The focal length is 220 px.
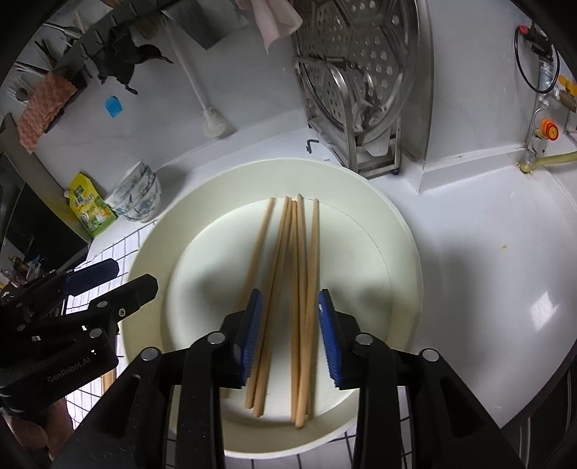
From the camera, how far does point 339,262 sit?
21.7 cm

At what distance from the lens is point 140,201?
1.130ft

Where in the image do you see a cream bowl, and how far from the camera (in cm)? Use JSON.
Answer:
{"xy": [393, 230], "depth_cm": 17.3}

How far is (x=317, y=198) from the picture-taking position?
262mm

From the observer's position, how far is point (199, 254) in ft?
0.894

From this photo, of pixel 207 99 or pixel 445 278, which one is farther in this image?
pixel 207 99

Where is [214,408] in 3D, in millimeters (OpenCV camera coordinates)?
(-21, 45, 47)

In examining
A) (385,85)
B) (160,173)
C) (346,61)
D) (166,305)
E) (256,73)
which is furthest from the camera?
(160,173)

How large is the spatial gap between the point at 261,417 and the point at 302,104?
0.510m

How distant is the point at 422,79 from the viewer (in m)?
0.157

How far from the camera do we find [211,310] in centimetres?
22.5

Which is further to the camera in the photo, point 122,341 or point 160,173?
point 160,173

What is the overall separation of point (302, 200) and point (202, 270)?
5.88 inches

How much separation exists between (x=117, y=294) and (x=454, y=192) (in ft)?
1.270

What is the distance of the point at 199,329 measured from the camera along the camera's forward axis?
215mm

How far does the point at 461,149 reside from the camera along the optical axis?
0.742ft

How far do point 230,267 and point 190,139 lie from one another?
33.3 cm

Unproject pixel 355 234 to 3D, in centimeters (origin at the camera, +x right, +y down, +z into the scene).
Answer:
(7.0, -1.3, 22.9)
